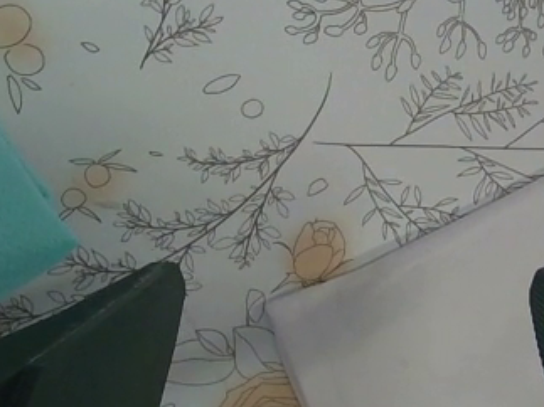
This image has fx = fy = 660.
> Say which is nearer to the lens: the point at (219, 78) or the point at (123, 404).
The point at (123, 404)
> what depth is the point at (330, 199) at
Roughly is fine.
20 cm
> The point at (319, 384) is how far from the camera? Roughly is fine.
20 cm
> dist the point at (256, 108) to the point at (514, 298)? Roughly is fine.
11 cm
